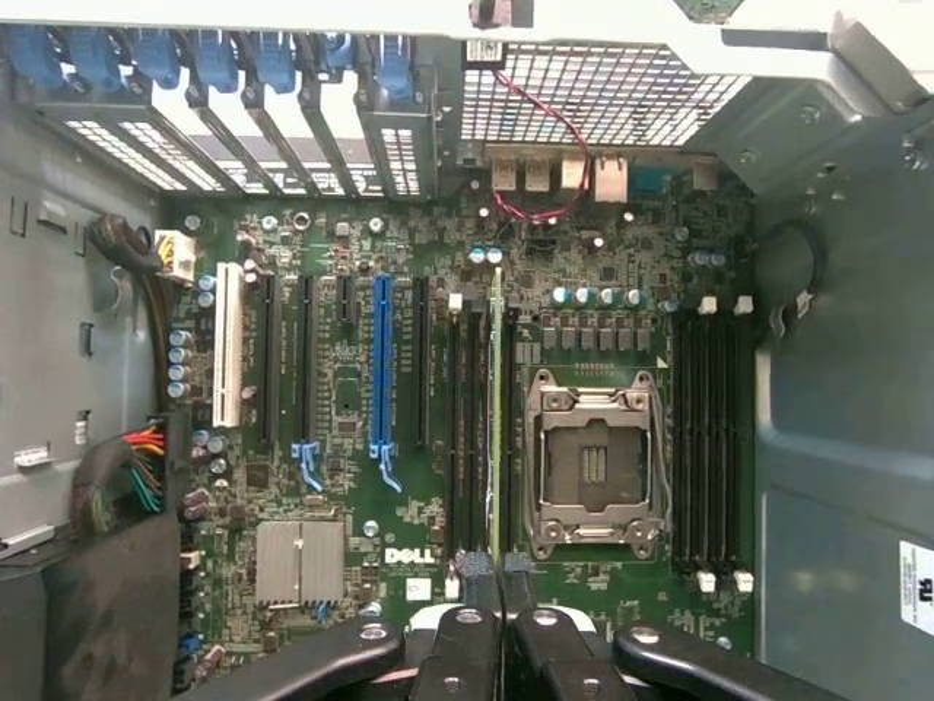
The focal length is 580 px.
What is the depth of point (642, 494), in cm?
31.5
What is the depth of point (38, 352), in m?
0.222
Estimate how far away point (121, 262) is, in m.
0.255
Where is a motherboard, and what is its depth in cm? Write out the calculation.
Position in the image: (423, 386)
Opposite edges: (195, 438), (750, 413)
Size in the image = √((750 - 195)² + (438 - 413)²) = 556 px
Real size ≈ 30.3 cm
Distance = focal length × real size / size in the image = 580 × 30.3 / 556 = 31.6 cm
